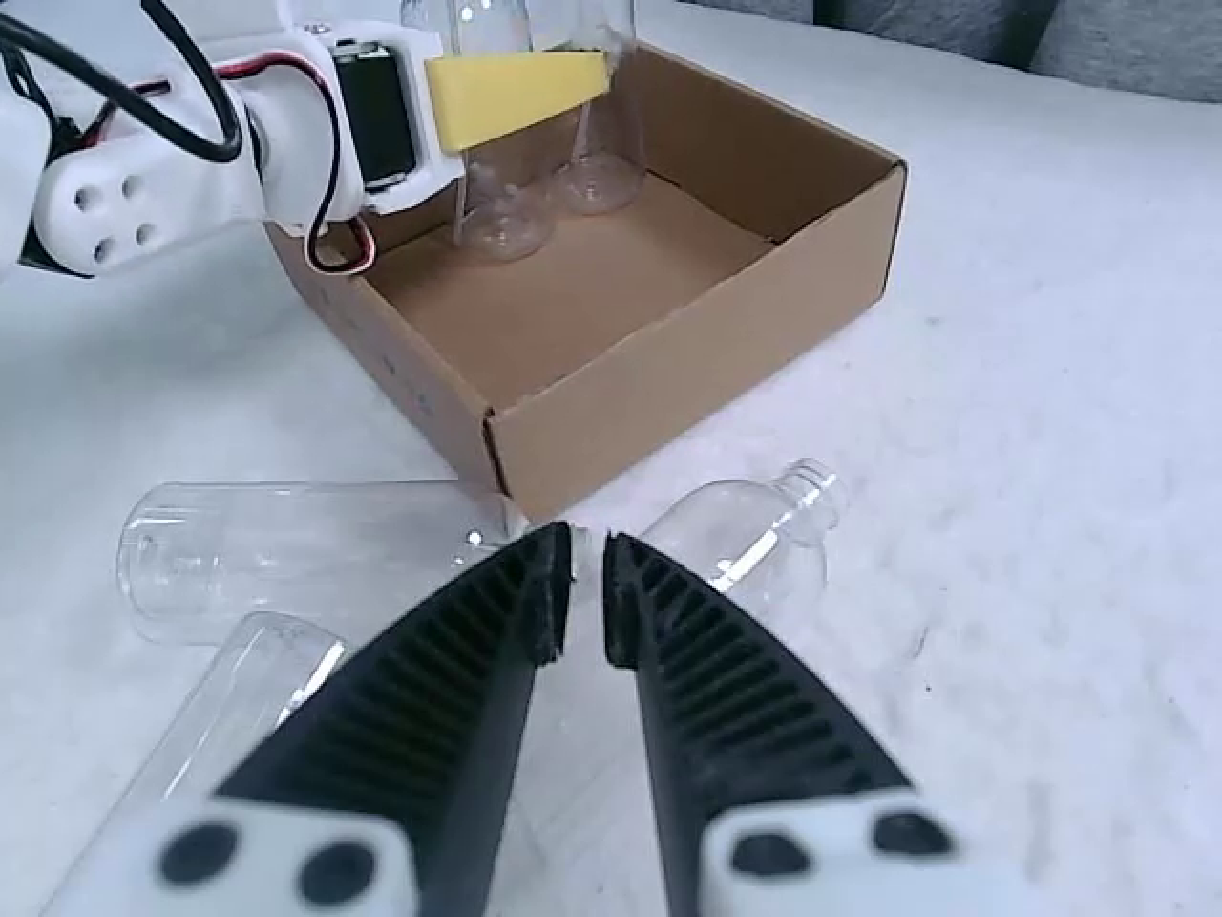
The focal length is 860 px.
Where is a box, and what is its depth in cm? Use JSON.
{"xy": [697, 329], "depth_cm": 24.0}
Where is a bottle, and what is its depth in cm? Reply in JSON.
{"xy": [333, 554], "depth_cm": 25.1}
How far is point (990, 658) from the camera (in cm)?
21.3
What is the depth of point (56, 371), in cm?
31.8
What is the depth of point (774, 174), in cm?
30.7
